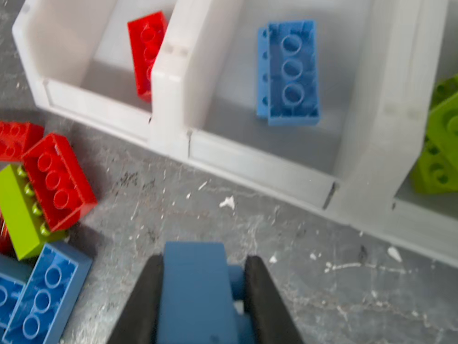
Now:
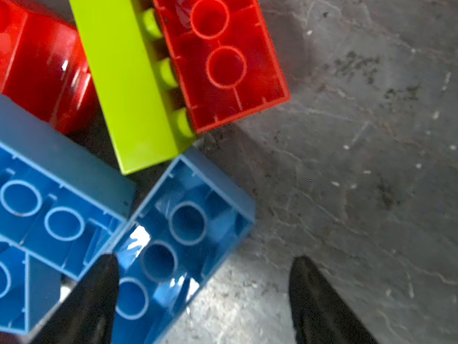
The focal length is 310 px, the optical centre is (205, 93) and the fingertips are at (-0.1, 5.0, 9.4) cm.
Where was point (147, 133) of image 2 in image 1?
[27, 238]
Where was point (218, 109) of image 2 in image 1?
[59, 217]
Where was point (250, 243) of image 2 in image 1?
[98, 284]
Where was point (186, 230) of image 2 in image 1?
[53, 281]
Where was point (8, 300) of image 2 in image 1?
out of view
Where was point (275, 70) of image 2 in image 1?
[78, 192]
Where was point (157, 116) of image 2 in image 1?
[31, 229]
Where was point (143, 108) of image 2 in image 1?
[25, 228]
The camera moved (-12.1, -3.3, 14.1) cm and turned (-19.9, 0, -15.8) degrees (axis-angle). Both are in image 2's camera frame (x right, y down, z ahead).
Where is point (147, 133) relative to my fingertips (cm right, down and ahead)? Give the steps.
In image 1: (27, 238)
Lens distortion: small
Without the rotation = (27, 238) rotated by (19.9, 0, 15.8) degrees = (22, 74)
Shift in x = 22 - 147 = -125 px
Pixels from centre = 22 - 205 = -183 px
Depth = (focal length * move right - pixels from centre * move ahead) / shift = (310 * (-12.1) - (-183) * 14.1) / (-125) = (-3751 - (-2580.3)) / (-125) = -1170.7 / (-125) = 9.4 cm
Right of the camera = (x - centre x) * depth / focal length = (147 - 205) * 9.4 / 310 = -1.8 cm
Down from the camera = (y - centre y) * depth / focal length = (133 - 93) * 9.4 / 310 = 1.2 cm
Offset = (right, down, depth) - fingertips = (-1.8, 1.2, 9.4) - (-0.1, 5.0, 9.4) = (-1.7, -3.8, 0.0) cm
Would the fingertips close on that exact spot? no
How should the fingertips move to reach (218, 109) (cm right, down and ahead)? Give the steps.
In image 1: (59, 217)
Lens distortion: small
Without the rotation = (59, 217) rotated by (19.9, 0, 15.8) degrees = (54, 63)
Shift in x = 54 - 218 = -164 px
Pixels from centre = 54 - 205 = -151 px
Depth = (focal length * move right - pixels from centre * move ahead) / shift = (310 * (-12.1) - (-151) * 14.1) / (-164) = (-3751 - (-2129.1)) / (-164) = -1621.9 / (-164) = 9.9 cm
Right of the camera = (x - centre x) * depth / focal length = (218 - 205) * 9.9 / 310 = 0.4 cm
Down from the camera = (y - centre y) * depth / focal length = (109 - 93) * 9.9 / 310 = 0.5 cm
Offset = (right, down, depth) - fingertips = (0.4, 0.5, 9.9) - (-0.1, 5.0, 9.4) = (0.5, -4.5, 0.5) cm
Would the fingertips close on that exact spot? no
